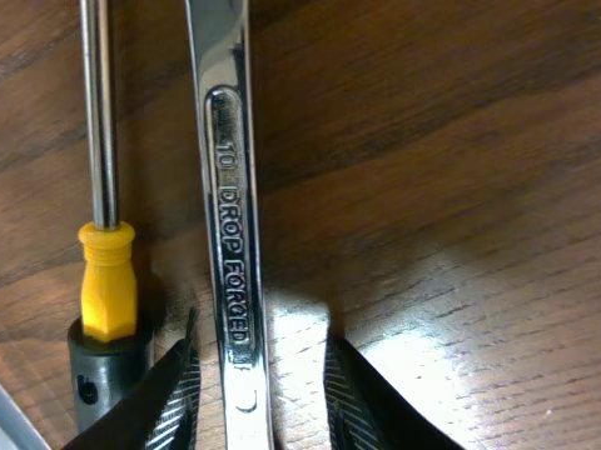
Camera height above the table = 8 centimeters
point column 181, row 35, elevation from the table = 0 centimeters
